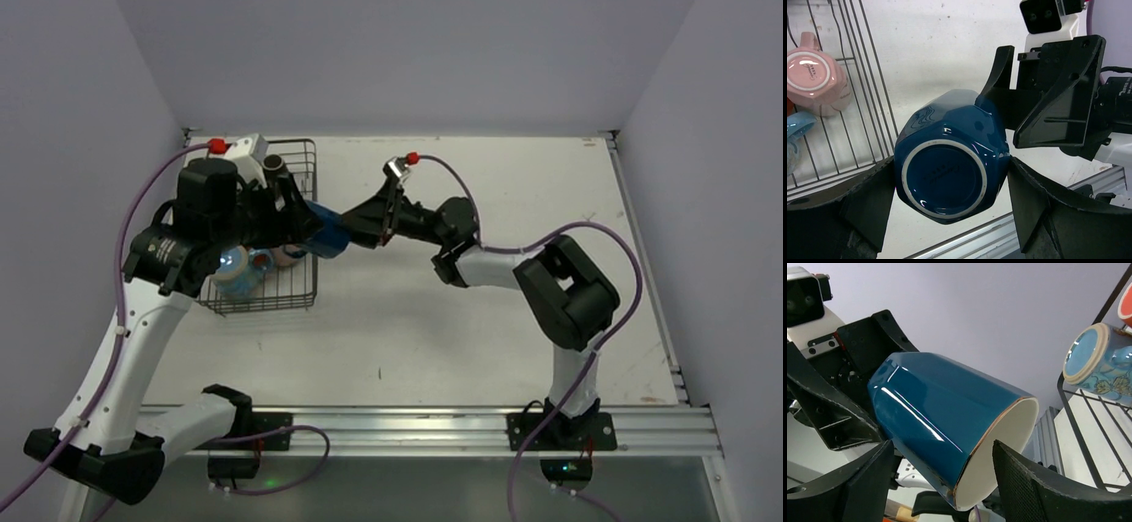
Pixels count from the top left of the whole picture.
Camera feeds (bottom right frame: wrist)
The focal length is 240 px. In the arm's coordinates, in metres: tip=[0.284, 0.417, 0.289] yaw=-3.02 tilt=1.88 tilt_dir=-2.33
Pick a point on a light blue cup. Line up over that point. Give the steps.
Light blue cup: pixel (1095, 359)
Where the gripper would land: (979, 455)
Offset right in the image ≈ 0.145 m
Offset up in the image ≈ 0.118 m
Image right, in the arm's axes = (cos(yaw), sin(yaw)) = (cos(-3.02), sin(-3.02)) = (-0.993, -0.121)
Image up, in the arm's axes = (-sin(yaw), cos(yaw)) = (0.121, -0.993)
Move = offset right * image right + offset up * image up = 0.145 * (-0.993, -0.121) + 0.118 * (0.121, -0.993) = (-0.130, -0.135) m
Goal = tip + move = (0.284, 0.417) + (-0.130, -0.135) = (0.154, 0.282) m
Length of the move = sqrt((-0.130)^2 + (-0.135)^2) = 0.187 m
Lined up before the move (within 0.02 m)? 0.187 >= 0.02, so no
